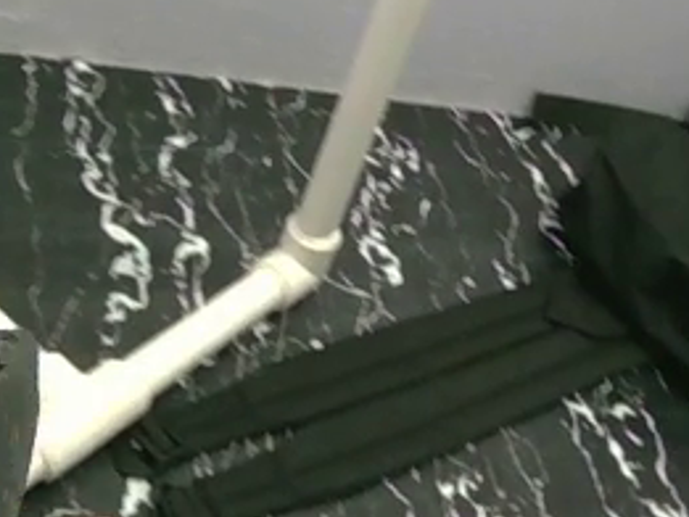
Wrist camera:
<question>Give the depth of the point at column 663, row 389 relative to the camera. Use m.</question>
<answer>0.763 metres</answer>
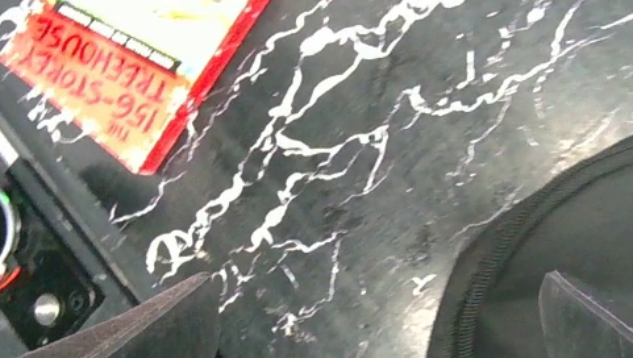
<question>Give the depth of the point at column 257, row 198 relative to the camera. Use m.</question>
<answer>0.367 metres</answer>
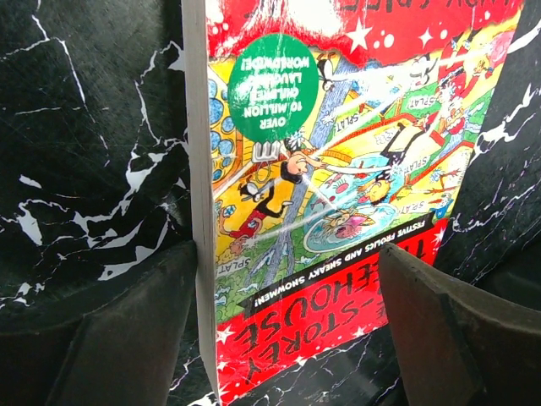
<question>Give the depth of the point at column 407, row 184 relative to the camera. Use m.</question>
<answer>0.157 metres</answer>
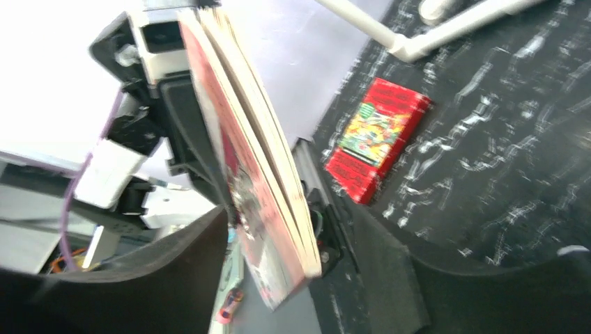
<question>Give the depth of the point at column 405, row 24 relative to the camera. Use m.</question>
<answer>0.575 metres</answer>
